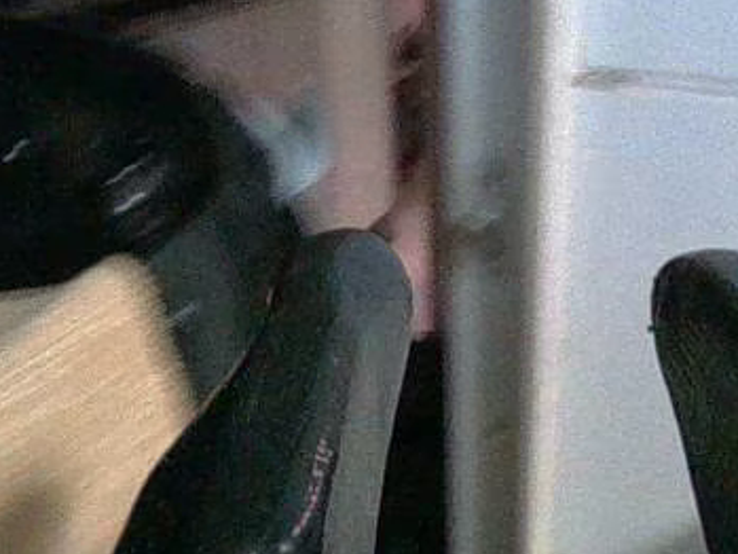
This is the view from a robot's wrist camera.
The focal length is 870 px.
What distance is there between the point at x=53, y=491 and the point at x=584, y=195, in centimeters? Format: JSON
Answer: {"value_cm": 23.5}
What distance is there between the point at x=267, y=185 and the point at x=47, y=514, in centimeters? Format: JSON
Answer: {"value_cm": 13.6}
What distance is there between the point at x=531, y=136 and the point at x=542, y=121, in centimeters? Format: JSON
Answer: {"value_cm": 0.8}
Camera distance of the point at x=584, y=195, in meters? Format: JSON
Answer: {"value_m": 0.342}
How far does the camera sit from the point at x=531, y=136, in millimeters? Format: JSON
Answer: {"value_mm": 335}
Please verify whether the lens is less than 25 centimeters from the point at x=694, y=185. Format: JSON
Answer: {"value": false}
